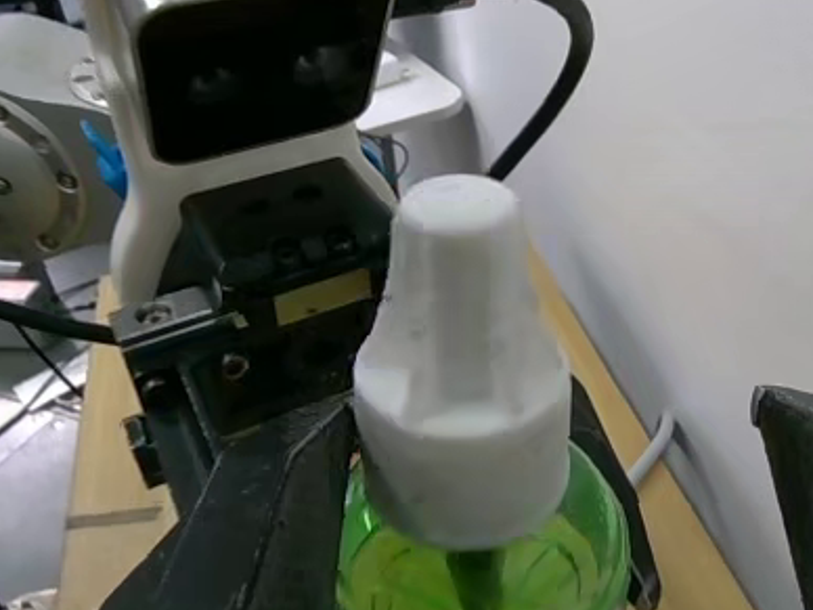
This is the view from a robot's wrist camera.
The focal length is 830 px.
Estimate depth: the white cap near (459, 357). -> Roughly 9.1 cm.
Estimate the white cap near (459, 357)'s real width, not how big it looks in the image. -> Roughly 2.5 cm.
Measure longest side of the white cap near (459, 357). -> Roughly 4.5 cm.
